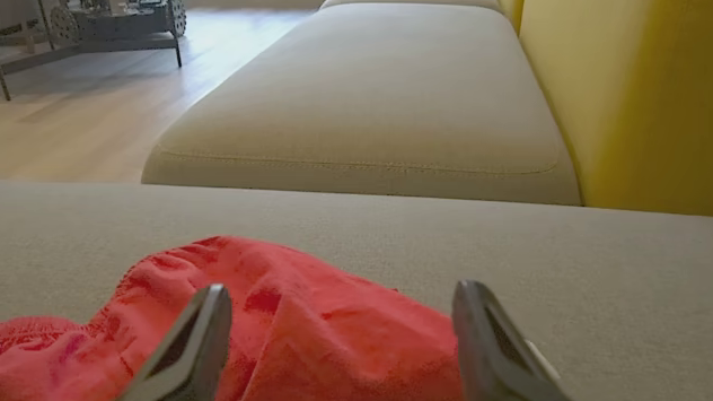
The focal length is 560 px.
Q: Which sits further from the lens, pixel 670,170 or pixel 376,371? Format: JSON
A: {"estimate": "pixel 670,170"}
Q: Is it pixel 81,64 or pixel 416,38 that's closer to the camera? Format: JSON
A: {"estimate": "pixel 416,38"}
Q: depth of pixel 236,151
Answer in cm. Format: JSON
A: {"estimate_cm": 72.3}
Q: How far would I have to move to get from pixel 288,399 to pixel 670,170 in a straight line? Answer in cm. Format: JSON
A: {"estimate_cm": 53.8}
